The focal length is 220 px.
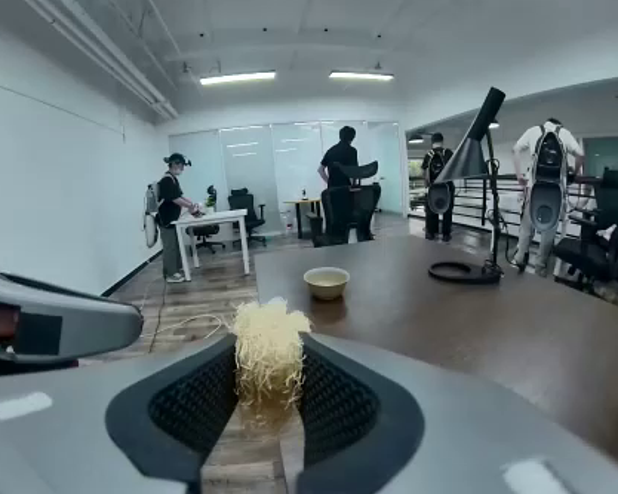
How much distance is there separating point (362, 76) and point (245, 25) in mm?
2111

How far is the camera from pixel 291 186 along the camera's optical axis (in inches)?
175.13

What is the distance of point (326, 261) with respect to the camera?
835 millimetres

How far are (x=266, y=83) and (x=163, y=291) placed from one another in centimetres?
420.5

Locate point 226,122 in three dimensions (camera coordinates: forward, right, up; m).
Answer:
(3.848, -1.603, 2.489)

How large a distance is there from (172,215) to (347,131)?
87.92 inches

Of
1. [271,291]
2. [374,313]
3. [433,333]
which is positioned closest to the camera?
[433,333]

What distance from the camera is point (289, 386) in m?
0.089

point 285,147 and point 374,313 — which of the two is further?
point 285,147

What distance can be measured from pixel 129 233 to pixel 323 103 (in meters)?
4.378

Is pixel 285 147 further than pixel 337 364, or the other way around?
pixel 285 147

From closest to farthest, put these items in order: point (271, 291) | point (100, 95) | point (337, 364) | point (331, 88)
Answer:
point (337, 364) → point (271, 291) → point (100, 95) → point (331, 88)

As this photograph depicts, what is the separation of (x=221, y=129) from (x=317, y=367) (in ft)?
15.676

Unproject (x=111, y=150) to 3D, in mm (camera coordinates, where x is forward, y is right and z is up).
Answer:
(2084, -2557, 1244)

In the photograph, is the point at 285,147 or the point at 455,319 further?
the point at 285,147

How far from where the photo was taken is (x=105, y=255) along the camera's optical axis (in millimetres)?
1998

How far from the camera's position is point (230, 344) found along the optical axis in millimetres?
87

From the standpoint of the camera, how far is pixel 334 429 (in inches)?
2.77

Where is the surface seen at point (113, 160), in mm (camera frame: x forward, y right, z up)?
(2138, -2554, 1111)

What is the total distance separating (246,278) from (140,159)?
9.002 feet

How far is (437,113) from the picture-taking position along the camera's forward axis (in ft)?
12.231

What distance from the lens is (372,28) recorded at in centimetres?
279.7

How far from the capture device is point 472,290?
1.789 ft
